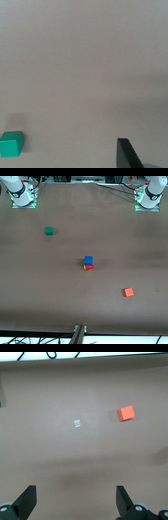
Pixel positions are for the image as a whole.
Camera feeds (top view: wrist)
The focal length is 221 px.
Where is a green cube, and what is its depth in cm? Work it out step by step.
Position in the image: (11, 144)
Endpoints: (11, 131), (11, 157)
Apparent size = 157 - 131 = 26 px
True size ≈ 6.5 cm
Distance from the camera = focal length * true size / apparent size = 221 * 6.5 / 26 = 55.2 cm
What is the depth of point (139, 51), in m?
0.564
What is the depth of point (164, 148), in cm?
61.0
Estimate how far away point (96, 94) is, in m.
0.588
